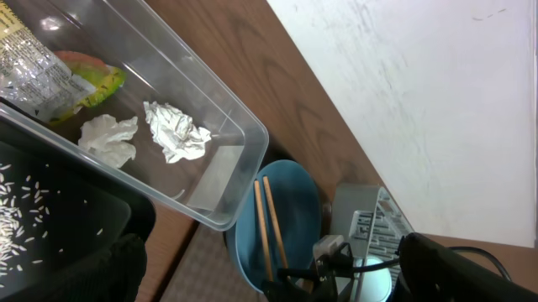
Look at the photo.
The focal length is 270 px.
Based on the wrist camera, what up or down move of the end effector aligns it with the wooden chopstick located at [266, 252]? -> 257 millimeters down
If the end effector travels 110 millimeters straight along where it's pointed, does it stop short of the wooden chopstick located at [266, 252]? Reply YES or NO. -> YES
